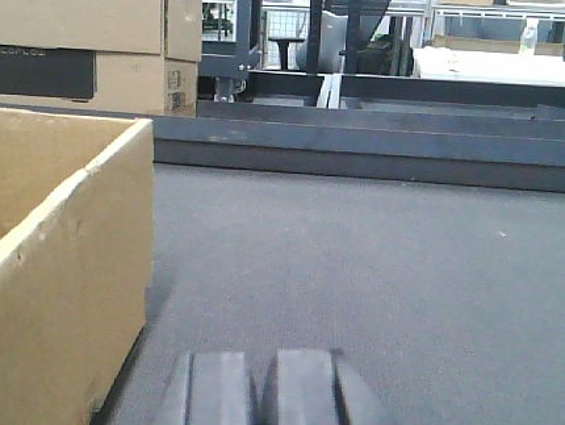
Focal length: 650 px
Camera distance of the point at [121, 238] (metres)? about 0.469 m
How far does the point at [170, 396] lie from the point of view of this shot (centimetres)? about 9.6 cm
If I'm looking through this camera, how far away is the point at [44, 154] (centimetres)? about 55.1 cm
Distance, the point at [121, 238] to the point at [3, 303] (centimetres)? about 18.4 cm
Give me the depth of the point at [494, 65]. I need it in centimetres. about 221.1 cm
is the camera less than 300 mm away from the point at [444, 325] no
